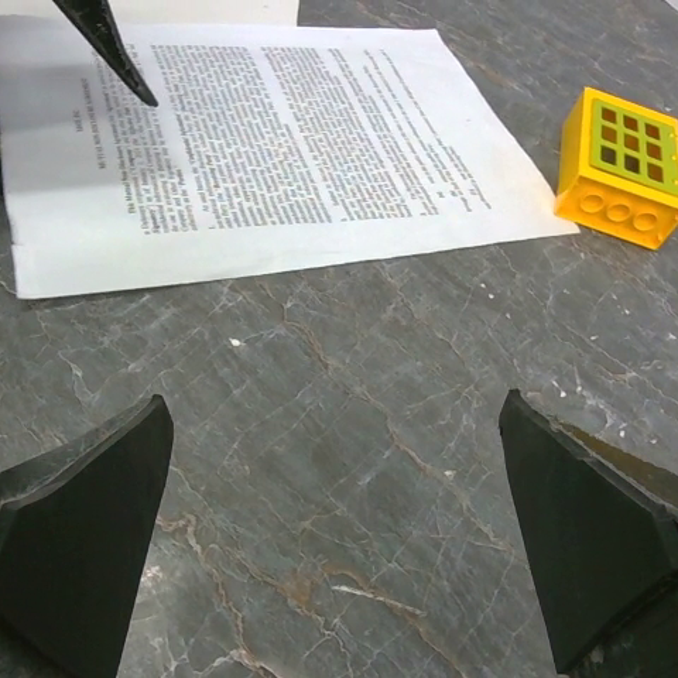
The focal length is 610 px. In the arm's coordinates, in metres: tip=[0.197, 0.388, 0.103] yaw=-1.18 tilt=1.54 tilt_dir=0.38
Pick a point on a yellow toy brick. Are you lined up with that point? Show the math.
Yellow toy brick: at (620, 187)
Going straight down, the gripper lands at: (284, 536)
Offset right in the image ≈ 0.168 m
Offset up in the image ≈ 0.190 m
Image right, in the arm's axes = (cos(yaw), sin(yaw)) = (cos(-1.18), sin(-1.18)) = (0.381, -0.925)
Image up, in the arm's axes = (-sin(yaw), cos(yaw)) = (0.925, 0.381)
Move = offset right × image right + offset up × image up = 0.168 × (0.381, -0.925) + 0.190 × (0.925, 0.381) = (0.240, -0.083) m
Goal = tip + move = (0.197, 0.388) + (0.240, -0.083) = (0.437, 0.305) m
Distance to move = √(0.240² + (-0.083)²) = 0.254 m
Lined up (within 0.02 m)? 0.254 ≥ 0.02, so no
